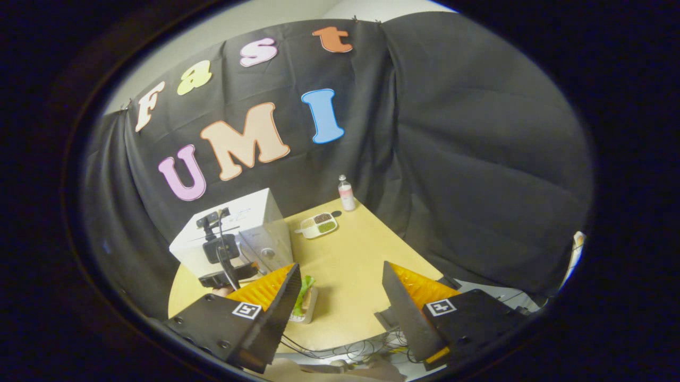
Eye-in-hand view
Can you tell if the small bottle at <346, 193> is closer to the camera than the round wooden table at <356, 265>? No
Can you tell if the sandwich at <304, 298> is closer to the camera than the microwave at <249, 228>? Yes
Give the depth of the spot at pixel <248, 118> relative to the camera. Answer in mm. It's about 593 millimeters away.
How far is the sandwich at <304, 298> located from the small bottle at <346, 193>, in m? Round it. Estimated: 0.53 meters.
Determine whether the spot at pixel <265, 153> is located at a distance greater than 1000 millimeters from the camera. No
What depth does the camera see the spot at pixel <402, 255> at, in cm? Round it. Close to 49 centimeters.
